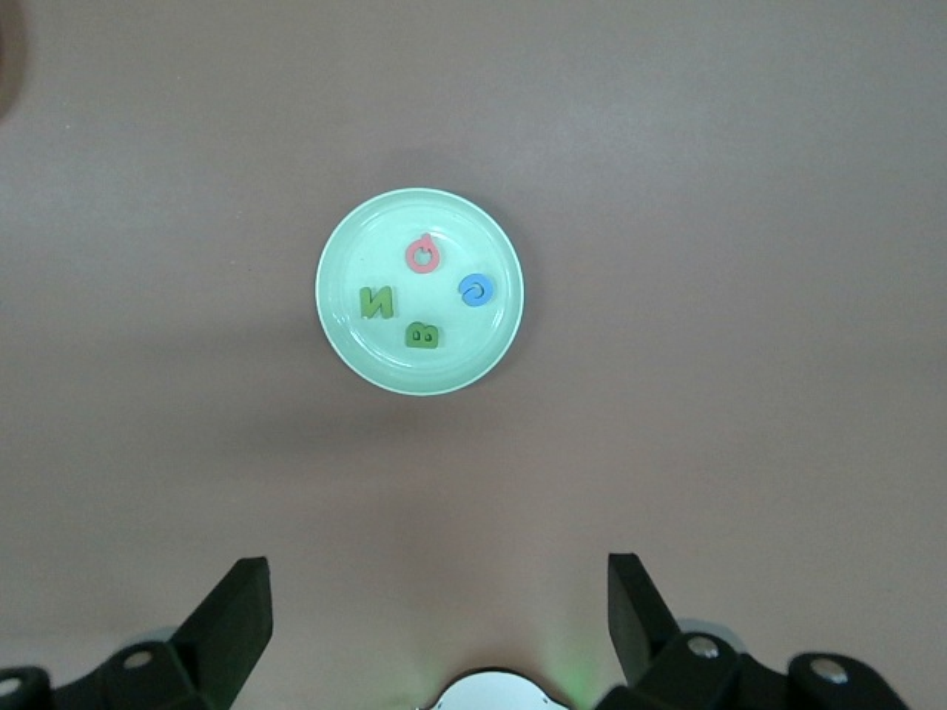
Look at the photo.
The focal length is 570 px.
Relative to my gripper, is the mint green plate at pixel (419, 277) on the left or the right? left
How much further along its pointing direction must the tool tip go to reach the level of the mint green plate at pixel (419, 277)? roughly 41.1 cm
